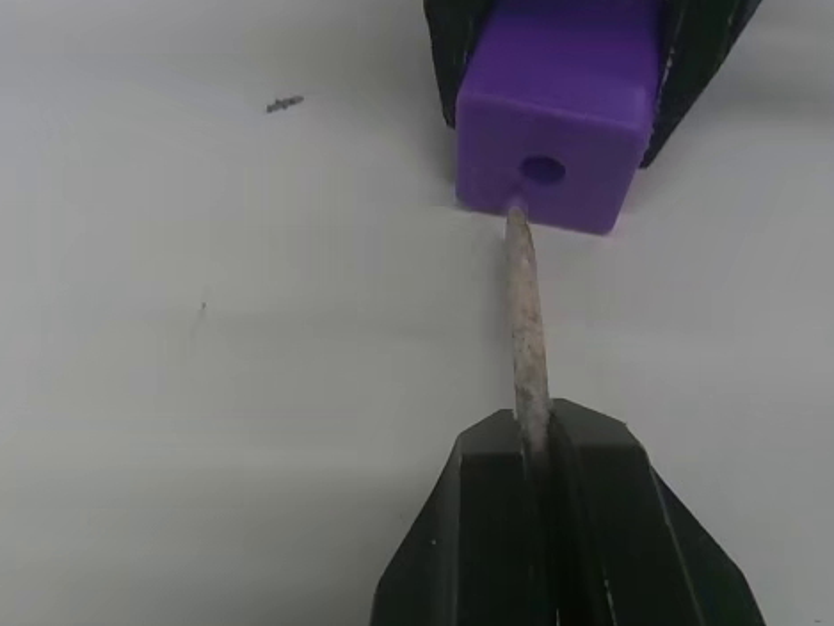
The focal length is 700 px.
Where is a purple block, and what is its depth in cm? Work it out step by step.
Location: (555, 104)
Edges: (463, 81), (653, 119)
Apparent size = √((653 − 463)² + (119 − 81)²) = 194 px
Actual size ≈ 2.8 cm
Depth = focal length × actual size / apparent size = 700 × 2.8 / 194 = 10.1 cm
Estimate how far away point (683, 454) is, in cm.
10.6
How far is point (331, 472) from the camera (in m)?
0.107
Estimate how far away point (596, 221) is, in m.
0.119
